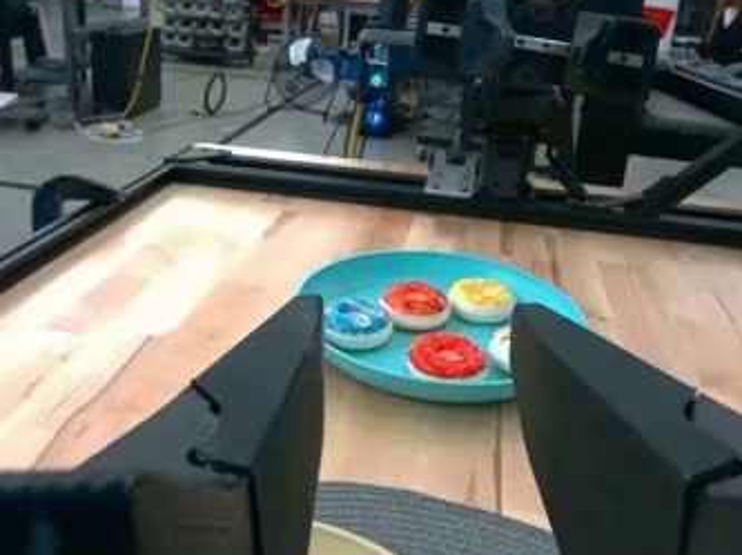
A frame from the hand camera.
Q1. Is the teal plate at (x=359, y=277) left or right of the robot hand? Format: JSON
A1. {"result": "left"}

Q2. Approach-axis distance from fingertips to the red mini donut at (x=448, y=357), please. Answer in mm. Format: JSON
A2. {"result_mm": 272}

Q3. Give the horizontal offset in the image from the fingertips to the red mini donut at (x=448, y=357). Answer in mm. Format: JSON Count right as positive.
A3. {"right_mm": 39}

